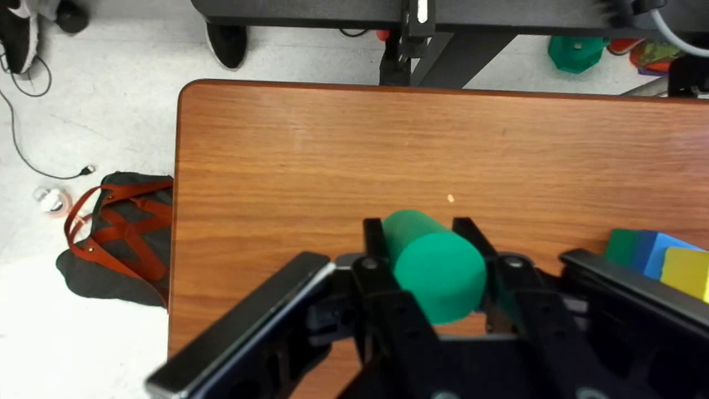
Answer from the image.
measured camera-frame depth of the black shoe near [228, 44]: 97.0 cm
